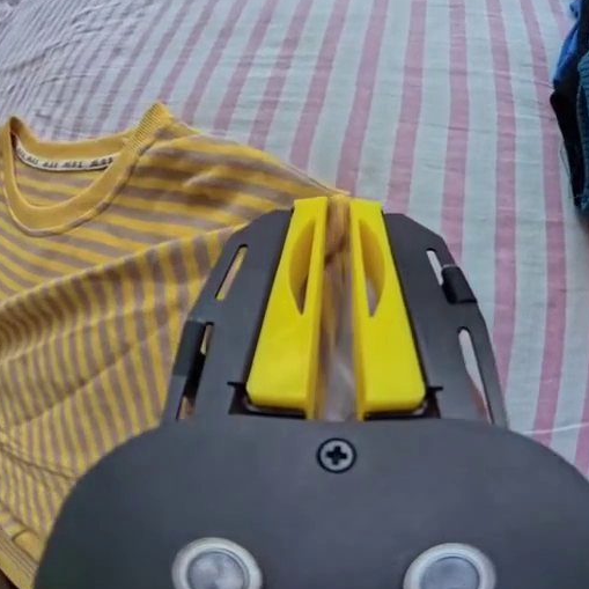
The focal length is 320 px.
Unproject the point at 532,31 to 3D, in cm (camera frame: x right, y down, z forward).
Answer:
(23.4, -24.4, 18.7)

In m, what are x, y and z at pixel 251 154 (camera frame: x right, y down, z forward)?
(-0.035, -0.105, 0.231)

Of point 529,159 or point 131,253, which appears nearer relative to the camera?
point 529,159

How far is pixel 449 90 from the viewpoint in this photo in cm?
21.2

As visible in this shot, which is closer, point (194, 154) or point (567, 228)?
point (567, 228)

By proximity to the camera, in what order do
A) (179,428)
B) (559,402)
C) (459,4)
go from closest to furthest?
(179,428)
(559,402)
(459,4)

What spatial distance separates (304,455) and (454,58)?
0.313 meters

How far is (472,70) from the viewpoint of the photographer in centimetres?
20.6

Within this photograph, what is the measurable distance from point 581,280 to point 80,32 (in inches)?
27.89

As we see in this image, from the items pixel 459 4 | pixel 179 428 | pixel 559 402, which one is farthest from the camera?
pixel 459 4

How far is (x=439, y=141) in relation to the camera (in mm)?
213

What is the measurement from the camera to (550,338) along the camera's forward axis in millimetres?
185

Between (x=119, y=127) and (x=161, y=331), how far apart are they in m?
0.219

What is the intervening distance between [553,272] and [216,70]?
35.0cm

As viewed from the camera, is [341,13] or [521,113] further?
[341,13]

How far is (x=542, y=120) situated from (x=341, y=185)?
18.3cm

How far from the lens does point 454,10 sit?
0.211 metres

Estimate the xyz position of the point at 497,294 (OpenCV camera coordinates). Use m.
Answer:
(0.138, 0.006, 0.198)

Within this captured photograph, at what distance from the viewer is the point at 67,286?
267mm

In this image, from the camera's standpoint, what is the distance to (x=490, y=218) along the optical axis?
202mm

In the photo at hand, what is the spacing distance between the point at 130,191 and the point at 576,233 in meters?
0.373

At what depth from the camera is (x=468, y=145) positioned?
0.207 meters

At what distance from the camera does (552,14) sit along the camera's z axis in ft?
0.582
